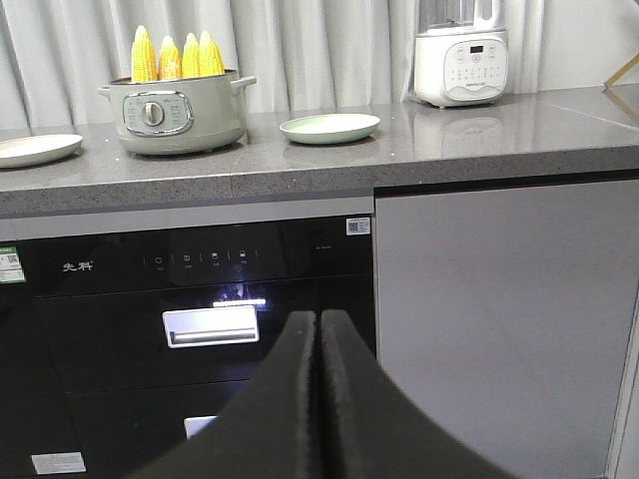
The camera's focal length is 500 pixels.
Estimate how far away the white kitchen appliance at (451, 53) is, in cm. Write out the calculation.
Real span ~ 21.2 cm
Edge pixels: (415, 53), (507, 53)
Span in the image = 507 - 415 = 92 px
Depth = focal length * real span / span in the image = 500 * 21.2 / 92 = 115.2 cm
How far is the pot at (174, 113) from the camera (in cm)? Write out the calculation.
Real span ~ 23.3 cm
Edge pixels: (114, 118), (244, 108)
Span in the image = sqrt((244 - 114)**2 + (118 - 108)**2) = 130 px
Depth = focal length * real span / span in the image = 500 * 23.3 / 130 = 89.6 cm
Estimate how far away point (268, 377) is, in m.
0.087
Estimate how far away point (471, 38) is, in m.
1.122
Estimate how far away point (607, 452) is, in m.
1.032
